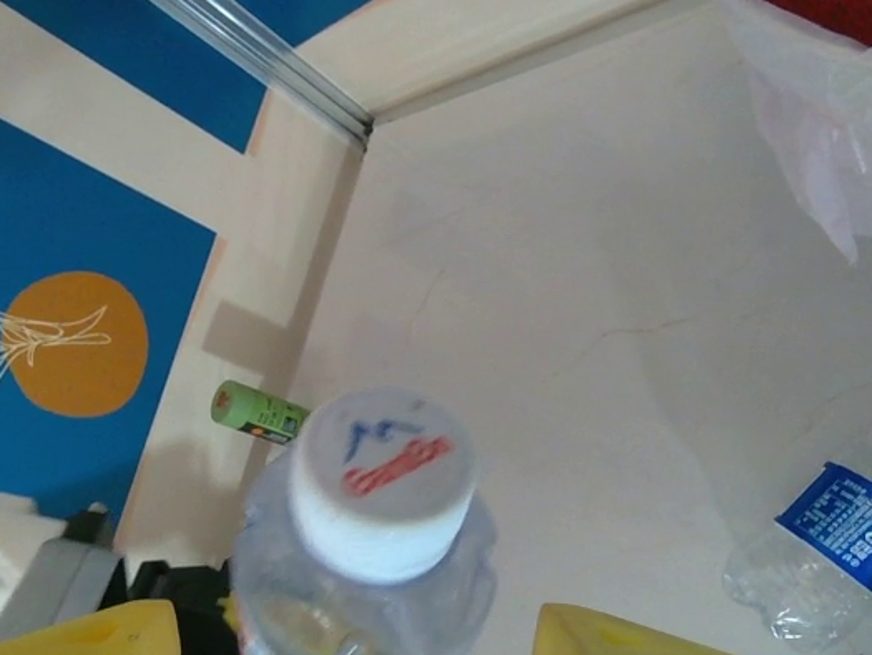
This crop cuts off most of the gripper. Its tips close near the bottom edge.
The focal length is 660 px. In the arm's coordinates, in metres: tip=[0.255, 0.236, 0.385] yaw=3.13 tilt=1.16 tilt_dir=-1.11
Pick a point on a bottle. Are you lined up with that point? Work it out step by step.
Bottle: pixel (809, 572)
Where the gripper would land if lowered vertically: below the image
Error right in the image ≈ -0.009 m
Error up in the image ≈ 0.065 m
Image right, in the arm's axes = (cos(yaw), sin(yaw)) = (cos(3.13), sin(3.13)) = (-1.000, 0.012)
Image up, in the arm's axes = (-sin(yaw), cos(yaw)) = (-0.012, -1.000)
Move = error right · image right + error up · image up = -0.009 · (-1.000, 0.012) + 0.065 · (-0.012, -1.000) = (0.008, -0.065) m
New position = tip + move = (0.255, 0.236) + (0.008, -0.065) = (0.263, 0.171) m
Distance to move = √(0.008² + (-0.065)²) = 0.065 m
Lined up (within 0.02 m)? 0.065 ≥ 0.02, so no
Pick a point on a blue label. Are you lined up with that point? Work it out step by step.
Blue label: pixel (836, 516)
Where the gripper would land if lowered vertically: below the image
Error right in the image ≈ 0.013 m
Error up in the image ≈ 0.085 m
Image right, in the arm's axes = (cos(yaw), sin(yaw)) = (cos(3.13), sin(3.13)) = (-1.000, 0.012)
Image up, in the arm's axes = (-sin(yaw), cos(yaw)) = (-0.012, -1.000)
Move = error right · image right + error up · image up = 0.013 · (-1.000, 0.012) + 0.085 · (-0.012, -1.000) = (-0.014, -0.085) m
New position = tip + move = (0.255, 0.236) + (-0.014, -0.085) = (0.241, 0.151) m
Distance to move = √((-0.014)² + (-0.085)²) = 0.086 m
Lined up (within 0.02 m)? 0.086 ≥ 0.02, so no
